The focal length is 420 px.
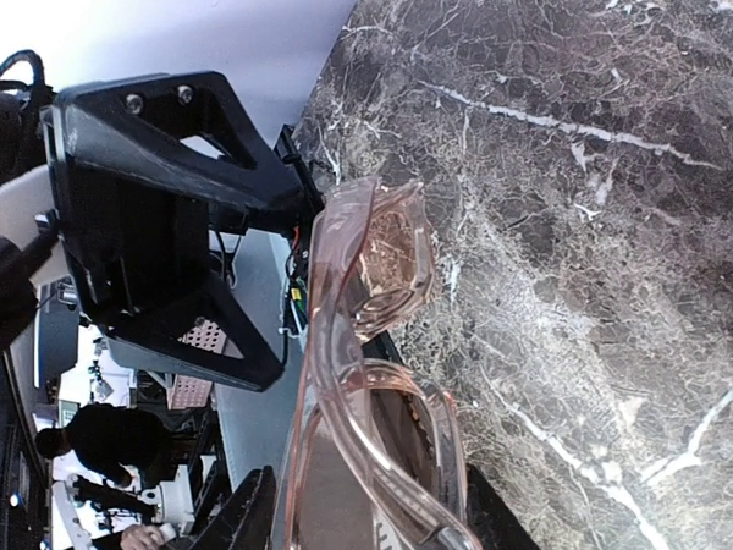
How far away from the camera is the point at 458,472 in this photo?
0.269ft

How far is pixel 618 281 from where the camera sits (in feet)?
0.626

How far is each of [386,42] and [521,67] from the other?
22.0cm

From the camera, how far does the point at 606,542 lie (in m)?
0.163

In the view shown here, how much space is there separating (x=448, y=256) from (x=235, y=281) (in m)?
0.545

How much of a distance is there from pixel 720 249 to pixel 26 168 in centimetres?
33.7

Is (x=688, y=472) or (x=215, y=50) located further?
(x=215, y=50)

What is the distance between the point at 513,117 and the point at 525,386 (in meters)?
0.178

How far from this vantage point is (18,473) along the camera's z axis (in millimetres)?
2515

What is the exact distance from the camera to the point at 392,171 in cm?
37.8

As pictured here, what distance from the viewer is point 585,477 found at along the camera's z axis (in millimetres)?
184

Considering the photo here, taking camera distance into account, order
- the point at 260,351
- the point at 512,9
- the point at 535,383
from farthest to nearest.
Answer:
the point at 512,9, the point at 535,383, the point at 260,351

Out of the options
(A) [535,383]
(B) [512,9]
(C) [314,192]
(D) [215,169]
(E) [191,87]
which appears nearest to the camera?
(D) [215,169]

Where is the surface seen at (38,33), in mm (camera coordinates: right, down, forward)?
(-482, -356, 412)

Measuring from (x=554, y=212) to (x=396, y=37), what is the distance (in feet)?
0.967

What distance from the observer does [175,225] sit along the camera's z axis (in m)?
0.171

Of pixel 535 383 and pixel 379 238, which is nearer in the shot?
pixel 379 238

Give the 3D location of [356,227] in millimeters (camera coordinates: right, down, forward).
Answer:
(-3, -15, 133)

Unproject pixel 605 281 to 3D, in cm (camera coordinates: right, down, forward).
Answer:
(12.7, 0.4, 19.8)

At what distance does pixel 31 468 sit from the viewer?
8.850 feet

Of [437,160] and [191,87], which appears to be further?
[437,160]

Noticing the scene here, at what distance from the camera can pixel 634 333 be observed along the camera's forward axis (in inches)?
7.06

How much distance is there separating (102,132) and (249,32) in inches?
21.46
